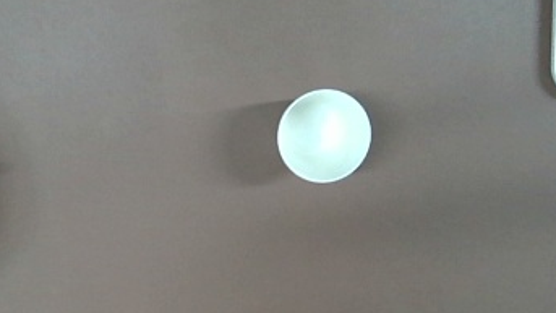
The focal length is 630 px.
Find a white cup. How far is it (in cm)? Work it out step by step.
Pixel: (326, 127)
Opposite edges: (278, 136), (370, 136)
Span in the image = 370 − 278 = 92 px
True span ≈ 8.4 cm
Depth = focal length × true span ÷ span in the image = 630 × 8.4 ÷ 92 = 57.5 cm
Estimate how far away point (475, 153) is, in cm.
60.5
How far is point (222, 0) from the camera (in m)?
0.58
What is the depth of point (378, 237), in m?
0.63
